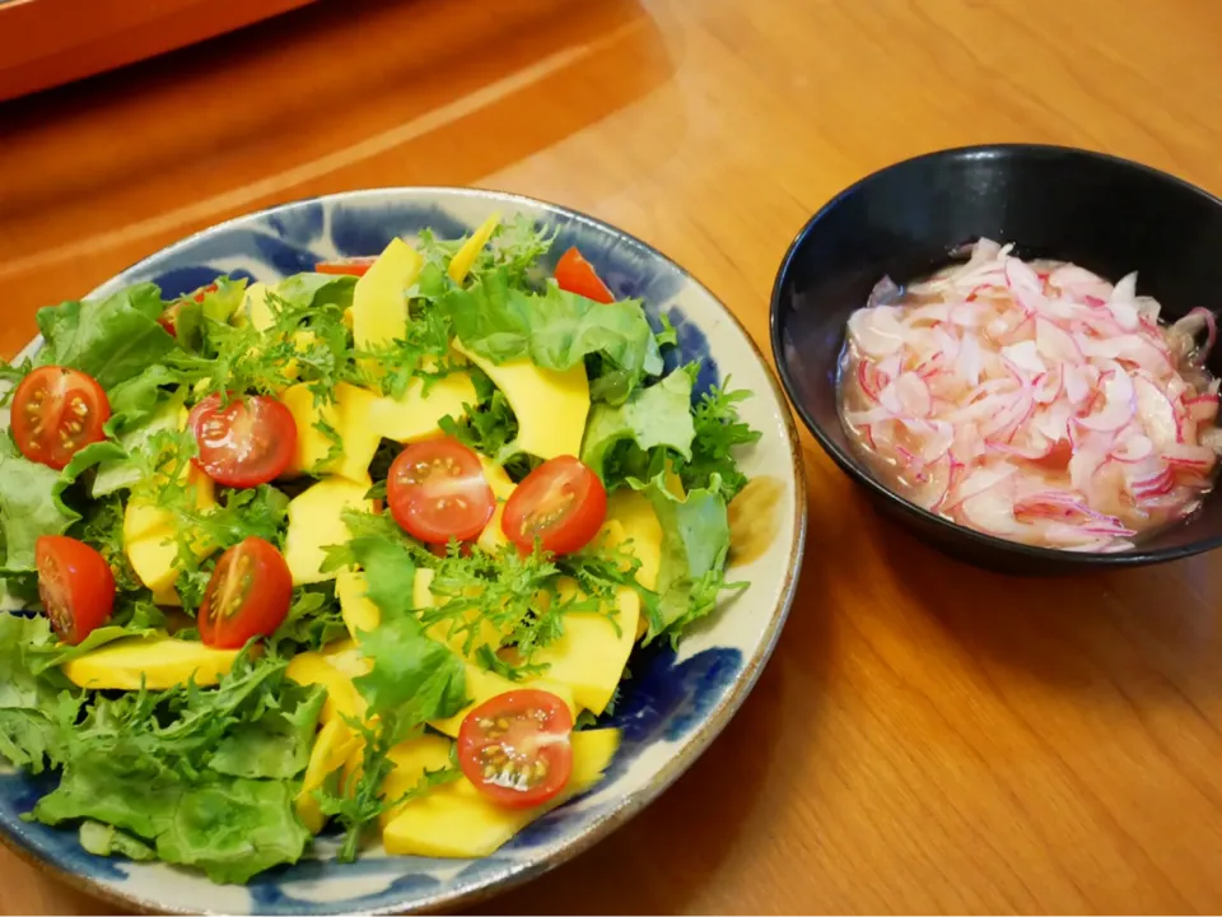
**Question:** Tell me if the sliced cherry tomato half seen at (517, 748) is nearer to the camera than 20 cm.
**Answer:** No.

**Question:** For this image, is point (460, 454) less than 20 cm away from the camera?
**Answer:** No.

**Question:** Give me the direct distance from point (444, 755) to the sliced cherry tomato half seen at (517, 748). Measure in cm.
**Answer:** 2.5

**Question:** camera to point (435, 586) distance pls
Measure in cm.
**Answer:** 34.8

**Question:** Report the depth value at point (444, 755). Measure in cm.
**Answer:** 34.2

